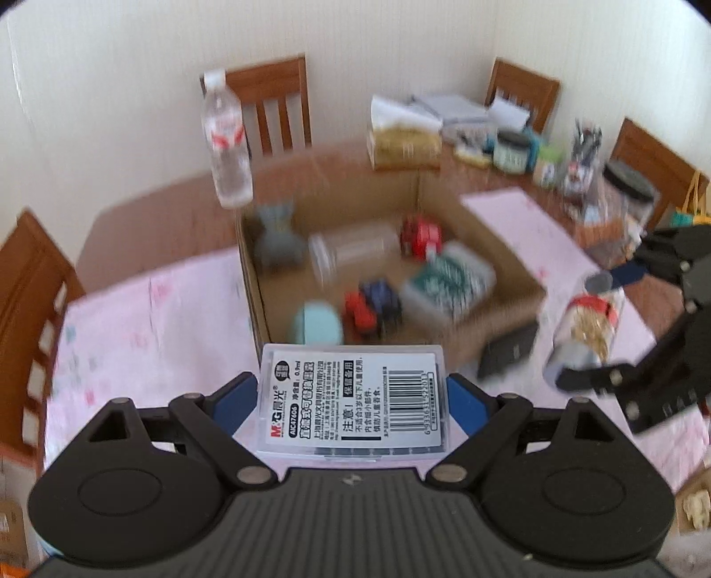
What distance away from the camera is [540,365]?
298 millimetres

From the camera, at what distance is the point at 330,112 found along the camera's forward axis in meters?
1.203

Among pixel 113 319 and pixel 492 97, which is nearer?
pixel 113 319

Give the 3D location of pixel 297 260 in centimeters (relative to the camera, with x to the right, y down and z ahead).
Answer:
(-6.1, -4.3, 36.9)

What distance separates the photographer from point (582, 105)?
86.0 cm

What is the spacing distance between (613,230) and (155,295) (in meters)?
0.652

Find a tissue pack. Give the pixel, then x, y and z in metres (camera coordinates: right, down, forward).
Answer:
(404, 142), at (0.095, -0.279, 0.540)

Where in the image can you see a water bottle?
(226, 142)

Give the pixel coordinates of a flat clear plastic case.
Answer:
(350, 413)

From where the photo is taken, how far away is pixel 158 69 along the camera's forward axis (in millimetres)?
812

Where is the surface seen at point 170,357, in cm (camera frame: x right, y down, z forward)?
(-19.4, 6.2, 31.3)

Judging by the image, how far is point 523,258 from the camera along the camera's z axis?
1.333 feet

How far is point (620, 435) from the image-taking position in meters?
0.060

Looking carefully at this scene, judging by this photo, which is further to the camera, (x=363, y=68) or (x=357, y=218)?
(x=363, y=68)

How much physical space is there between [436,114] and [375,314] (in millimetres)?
1119

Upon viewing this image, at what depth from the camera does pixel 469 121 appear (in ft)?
3.555

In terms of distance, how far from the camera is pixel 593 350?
0.163m

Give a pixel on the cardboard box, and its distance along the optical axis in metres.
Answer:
(502, 320), 0.252 metres

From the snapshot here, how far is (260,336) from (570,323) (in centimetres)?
22.5

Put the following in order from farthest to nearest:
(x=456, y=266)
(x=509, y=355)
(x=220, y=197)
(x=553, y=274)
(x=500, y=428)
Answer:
(x=220, y=197), (x=553, y=274), (x=456, y=266), (x=509, y=355), (x=500, y=428)

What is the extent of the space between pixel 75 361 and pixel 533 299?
51.4 cm
